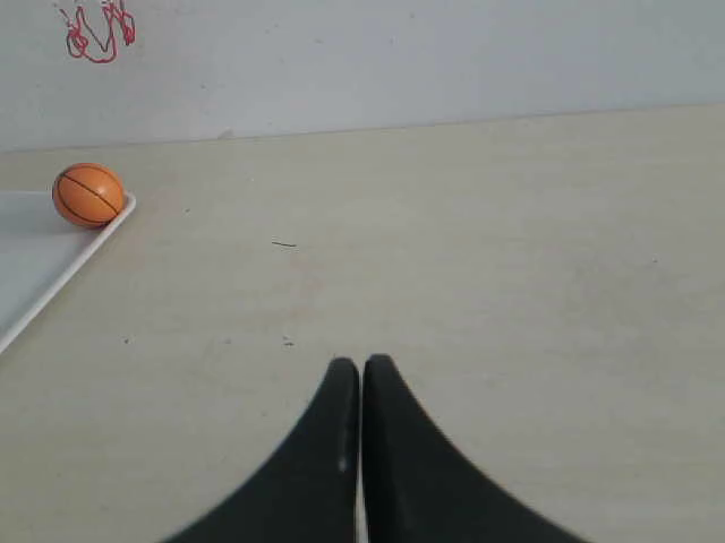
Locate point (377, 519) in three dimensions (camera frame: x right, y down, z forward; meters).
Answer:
(0.003, 0.042, 0.087)

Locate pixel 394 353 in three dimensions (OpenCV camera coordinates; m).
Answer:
(0.022, 0.069, 0.364)

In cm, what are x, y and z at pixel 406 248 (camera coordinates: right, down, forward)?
(3.7, 0.0, 45.9)

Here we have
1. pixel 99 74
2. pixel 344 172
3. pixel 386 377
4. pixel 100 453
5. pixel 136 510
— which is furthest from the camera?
pixel 99 74

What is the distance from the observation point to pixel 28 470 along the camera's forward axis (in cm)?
32.0

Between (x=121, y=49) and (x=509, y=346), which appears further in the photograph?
(x=121, y=49)

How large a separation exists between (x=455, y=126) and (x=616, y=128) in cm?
17.1

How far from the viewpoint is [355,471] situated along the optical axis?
8.0 centimetres

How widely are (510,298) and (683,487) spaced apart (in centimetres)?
15.6

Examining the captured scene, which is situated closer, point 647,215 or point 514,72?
point 647,215

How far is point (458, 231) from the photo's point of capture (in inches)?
18.56

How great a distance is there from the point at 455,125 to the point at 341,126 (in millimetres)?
135

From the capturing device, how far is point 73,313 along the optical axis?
1.421ft

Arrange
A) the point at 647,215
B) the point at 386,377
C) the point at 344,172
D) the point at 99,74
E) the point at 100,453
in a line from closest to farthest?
the point at 386,377
the point at 100,453
the point at 647,215
the point at 344,172
the point at 99,74

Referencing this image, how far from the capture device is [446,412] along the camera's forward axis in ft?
1.057

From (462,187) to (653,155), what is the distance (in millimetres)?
188

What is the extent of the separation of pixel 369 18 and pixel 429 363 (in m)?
0.402

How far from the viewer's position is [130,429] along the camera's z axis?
1.105 feet

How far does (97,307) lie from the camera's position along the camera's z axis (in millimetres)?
436

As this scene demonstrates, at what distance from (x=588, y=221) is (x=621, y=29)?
253 millimetres

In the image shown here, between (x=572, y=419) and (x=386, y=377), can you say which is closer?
(x=386, y=377)

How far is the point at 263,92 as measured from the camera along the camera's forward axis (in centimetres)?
65.2

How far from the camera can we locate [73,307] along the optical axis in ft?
1.442
